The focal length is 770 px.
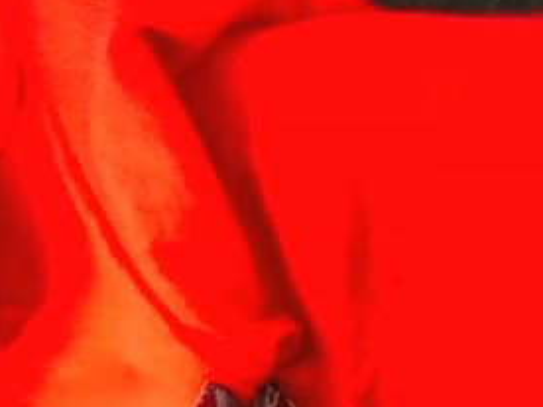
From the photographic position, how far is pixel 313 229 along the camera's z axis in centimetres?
13.8

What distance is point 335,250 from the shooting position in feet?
0.456

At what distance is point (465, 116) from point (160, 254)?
5.7 cm

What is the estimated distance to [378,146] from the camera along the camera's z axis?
0.445 ft

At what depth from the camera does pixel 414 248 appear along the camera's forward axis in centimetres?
13.8

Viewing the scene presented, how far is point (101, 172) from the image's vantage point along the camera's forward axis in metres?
0.138

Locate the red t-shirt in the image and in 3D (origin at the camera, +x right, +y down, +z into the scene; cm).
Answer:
(404,211), at (2.3, 0.2, 13.7)

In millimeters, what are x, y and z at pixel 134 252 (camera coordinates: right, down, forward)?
(-25, 9, 140)

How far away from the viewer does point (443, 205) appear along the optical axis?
136 mm

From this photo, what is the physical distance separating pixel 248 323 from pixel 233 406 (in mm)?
16

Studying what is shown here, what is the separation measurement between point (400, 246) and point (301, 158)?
2.4 cm

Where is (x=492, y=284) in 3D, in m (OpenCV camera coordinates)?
(0.039, 0.015, 0.137)

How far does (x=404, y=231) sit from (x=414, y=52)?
1.20 inches

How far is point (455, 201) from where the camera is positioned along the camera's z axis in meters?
0.135

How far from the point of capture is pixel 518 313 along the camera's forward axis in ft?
0.452
